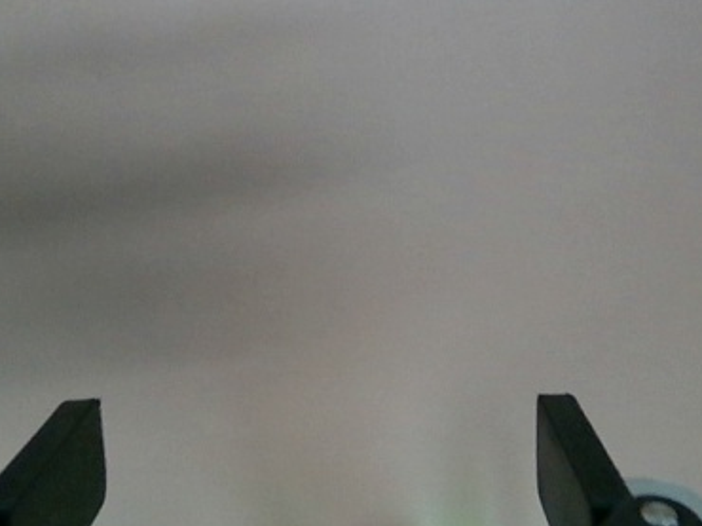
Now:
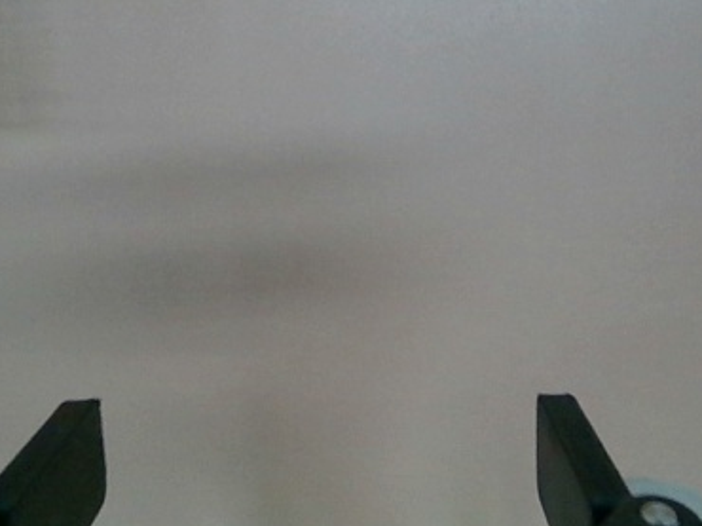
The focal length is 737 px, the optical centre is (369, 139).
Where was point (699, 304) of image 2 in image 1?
[671, 271]
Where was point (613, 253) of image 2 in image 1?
[587, 231]
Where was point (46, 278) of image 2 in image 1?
[9, 311]
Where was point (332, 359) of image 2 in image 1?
[315, 359]
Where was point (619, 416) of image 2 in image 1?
[598, 382]
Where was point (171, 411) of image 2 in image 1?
[157, 424]
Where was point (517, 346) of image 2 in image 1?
[496, 328]
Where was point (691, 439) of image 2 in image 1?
[666, 394]
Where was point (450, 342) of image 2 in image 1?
[431, 331]
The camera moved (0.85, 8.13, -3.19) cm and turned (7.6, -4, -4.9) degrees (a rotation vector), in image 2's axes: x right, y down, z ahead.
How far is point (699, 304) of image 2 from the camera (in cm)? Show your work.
Same point in image 1: (671, 271)
Lens distortion: small
Corrected for the turn = (671, 271) rotated by (-7.6, 4, 4.9) degrees = (728, 411)
Disparity in y = 411 - 304 = 107 px
Pixels from centre = 411 - 139 = 272 px
Depth = (focal length × move down - pixels from centre × move ahead) / disparity = (737 × 8.13 - 272 × (-3.19)) / 107 = (5991.81 - (-867.68)) / 107 = 6859.49 / 107 = 64.1 cm
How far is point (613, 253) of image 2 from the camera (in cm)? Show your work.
Same point in image 1: (587, 231)
Lens distortion: small
Corrected for the turn = (587, 231) rotated by (-7.6, 4, 4.9) degrees = (638, 358)
Disparity in y = 358 - 253 = 105 px
Pixels from centre = 358 - 139 = 219 px
Depth = (focal length × move down - pixels from centre × move ahead) / disparity = (737 × 8.13 - 219 × (-3.19)) / 105 = (5991.81 - (-698.61)) / 105 = 6690.42 / 105 = 63.7 cm
